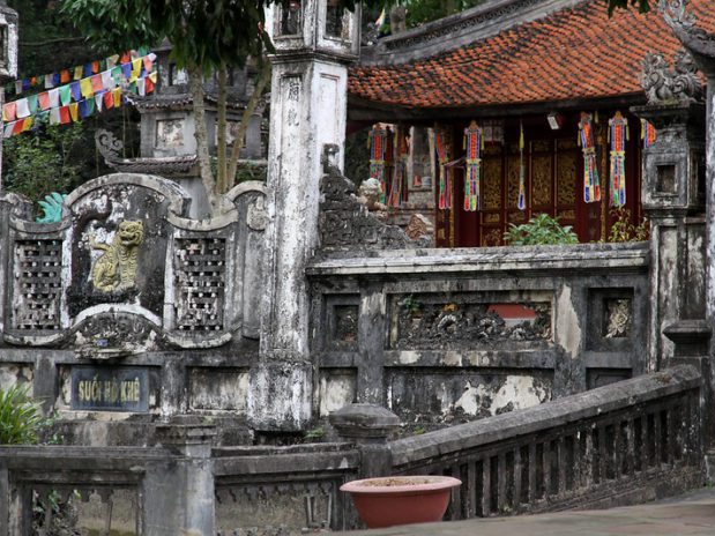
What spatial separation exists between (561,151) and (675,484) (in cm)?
1224

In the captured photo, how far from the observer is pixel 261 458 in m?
9.07

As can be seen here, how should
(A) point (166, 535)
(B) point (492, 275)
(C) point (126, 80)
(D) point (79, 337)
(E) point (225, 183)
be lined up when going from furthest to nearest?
(C) point (126, 80) → (E) point (225, 183) → (D) point (79, 337) → (B) point (492, 275) → (A) point (166, 535)

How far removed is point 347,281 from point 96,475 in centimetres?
576

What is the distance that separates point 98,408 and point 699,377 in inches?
272

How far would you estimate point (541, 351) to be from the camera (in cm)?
1291

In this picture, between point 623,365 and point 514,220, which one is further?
point 514,220

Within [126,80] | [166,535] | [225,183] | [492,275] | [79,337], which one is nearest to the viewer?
[166,535]

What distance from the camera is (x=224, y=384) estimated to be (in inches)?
594

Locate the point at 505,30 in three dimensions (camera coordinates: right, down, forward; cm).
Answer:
(243, -390, 2352)

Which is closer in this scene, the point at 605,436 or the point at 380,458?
the point at 380,458

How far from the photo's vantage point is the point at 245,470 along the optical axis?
8941 millimetres

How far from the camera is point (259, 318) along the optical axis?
14.8 meters

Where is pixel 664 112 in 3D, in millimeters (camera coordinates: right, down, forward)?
(2620, -1325, 12207)

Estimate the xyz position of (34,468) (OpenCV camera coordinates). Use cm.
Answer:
(-202, 125, 895)

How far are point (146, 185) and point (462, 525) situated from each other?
301 inches

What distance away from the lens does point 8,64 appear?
16.8 m

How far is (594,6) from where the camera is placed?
23.4m

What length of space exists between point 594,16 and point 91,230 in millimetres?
10474

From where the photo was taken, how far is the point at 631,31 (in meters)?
22.1

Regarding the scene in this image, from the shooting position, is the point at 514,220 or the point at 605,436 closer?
the point at 605,436

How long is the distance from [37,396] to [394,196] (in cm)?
930

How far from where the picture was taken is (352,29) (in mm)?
14883
